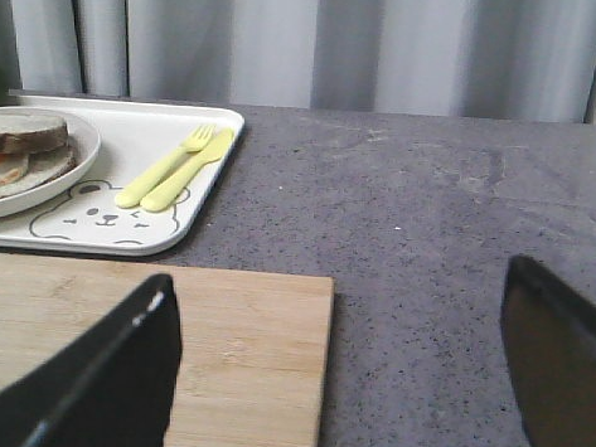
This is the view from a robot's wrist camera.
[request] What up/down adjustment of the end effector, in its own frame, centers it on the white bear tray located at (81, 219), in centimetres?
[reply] down by 16.4 centimeters
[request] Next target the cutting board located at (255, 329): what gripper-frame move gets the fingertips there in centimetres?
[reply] left by 5.2 centimeters, then down by 16.6 centimeters, then forward by 21.2 centimeters
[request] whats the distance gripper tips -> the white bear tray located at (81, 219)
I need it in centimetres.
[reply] roughly 43.9 centimeters
